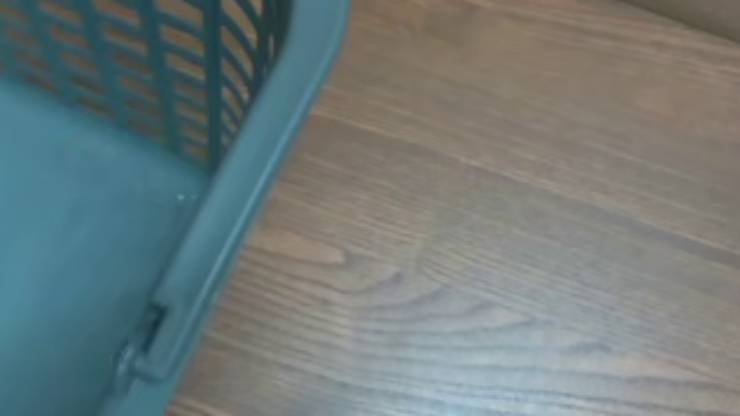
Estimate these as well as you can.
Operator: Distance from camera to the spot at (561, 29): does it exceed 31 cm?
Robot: Yes
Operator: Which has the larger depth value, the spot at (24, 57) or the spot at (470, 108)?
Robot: The spot at (470, 108)
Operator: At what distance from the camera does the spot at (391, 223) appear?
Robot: 51.2 cm
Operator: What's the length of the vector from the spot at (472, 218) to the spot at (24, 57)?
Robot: 29.7 cm
